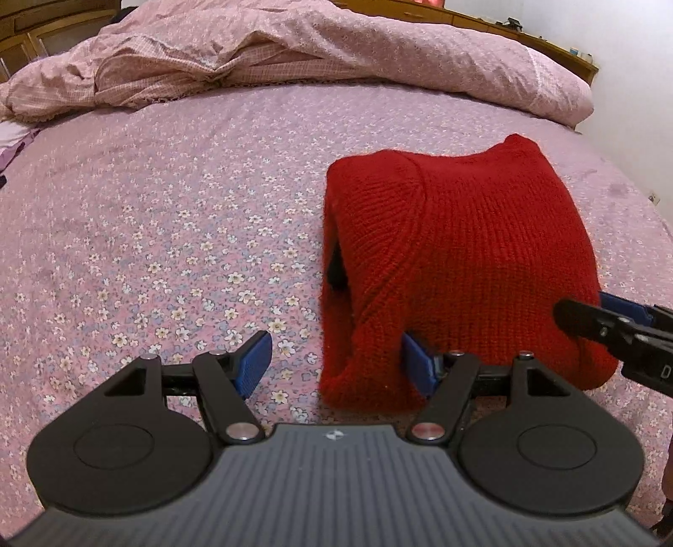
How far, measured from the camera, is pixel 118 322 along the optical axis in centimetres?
18.5

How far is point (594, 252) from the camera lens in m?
0.29

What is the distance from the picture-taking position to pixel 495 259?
0.15 meters

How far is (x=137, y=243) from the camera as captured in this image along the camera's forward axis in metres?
0.24

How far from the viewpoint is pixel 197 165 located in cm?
33.7

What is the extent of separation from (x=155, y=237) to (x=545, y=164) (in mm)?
347

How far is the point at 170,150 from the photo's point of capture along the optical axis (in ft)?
1.20

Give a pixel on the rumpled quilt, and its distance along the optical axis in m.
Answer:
[294,55], 0.539 m

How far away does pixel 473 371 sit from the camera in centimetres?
8.6

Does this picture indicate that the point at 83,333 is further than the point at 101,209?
No

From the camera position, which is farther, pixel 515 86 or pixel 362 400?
pixel 515 86

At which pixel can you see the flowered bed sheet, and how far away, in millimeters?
(147, 219), 261 millimeters

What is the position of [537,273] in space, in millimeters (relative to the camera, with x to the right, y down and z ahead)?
(111, 5, 148)

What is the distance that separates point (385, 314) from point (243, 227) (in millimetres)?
172

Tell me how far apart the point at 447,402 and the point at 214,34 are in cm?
76.0

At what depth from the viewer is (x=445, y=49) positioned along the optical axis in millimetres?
564

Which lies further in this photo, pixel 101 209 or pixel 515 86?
pixel 515 86

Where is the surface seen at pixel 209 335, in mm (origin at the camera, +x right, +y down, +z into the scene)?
(-83, 47, 191)

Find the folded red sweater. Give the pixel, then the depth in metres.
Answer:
(458, 261), 0.152 metres

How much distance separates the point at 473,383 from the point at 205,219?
25.9 centimetres
